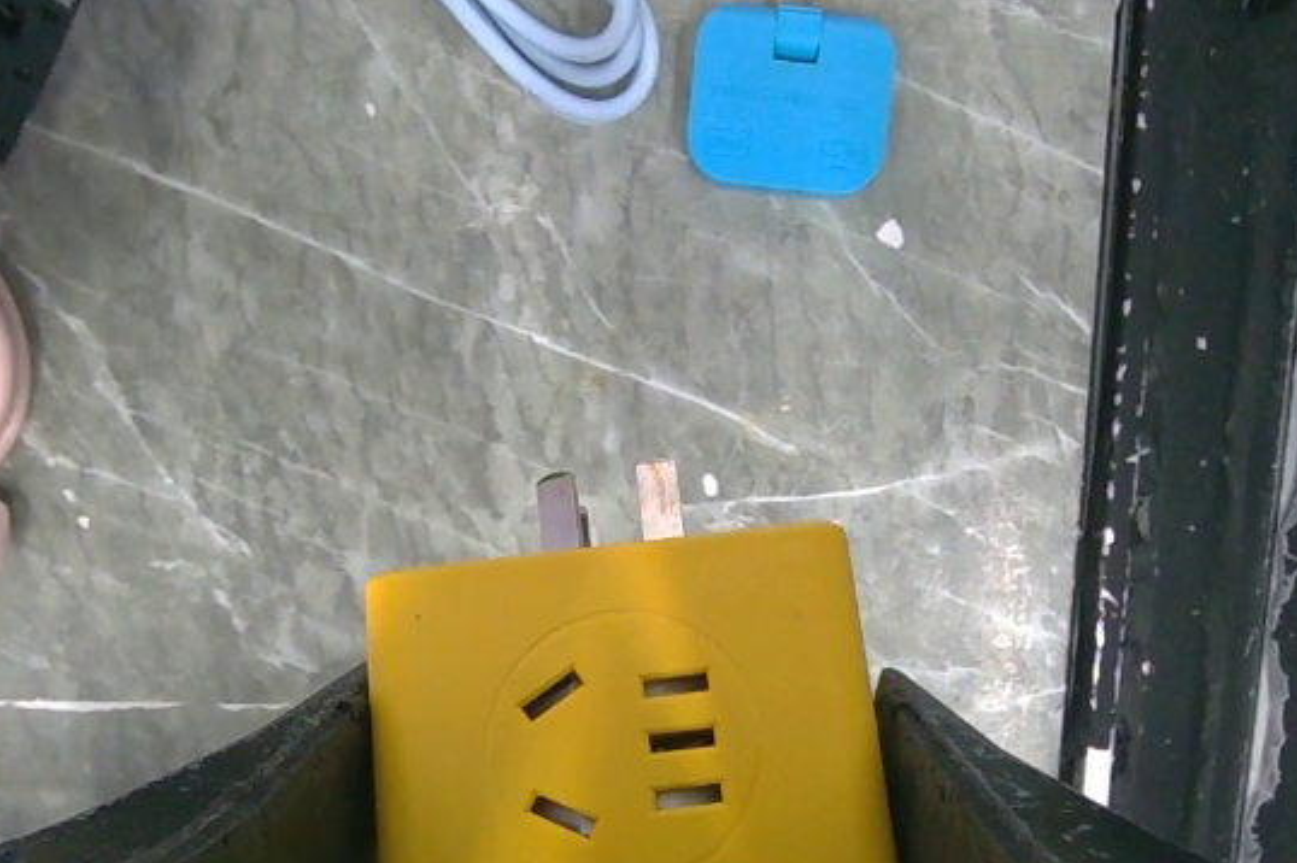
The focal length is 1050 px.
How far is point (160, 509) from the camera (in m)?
0.375
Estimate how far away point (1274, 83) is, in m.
0.348
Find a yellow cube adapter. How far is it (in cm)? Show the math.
Position in the image: (623, 750)
Opposite edges: (380, 837), (882, 774)
Apparent size = sqrt((882 - 380)**2 + (837 - 774)**2) = 506 px
Real size ~ 5.6 cm
Distance = focal length * real size / apparent size = 1050 * 5.6 / 506 = 11.6 cm
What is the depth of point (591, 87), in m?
0.338
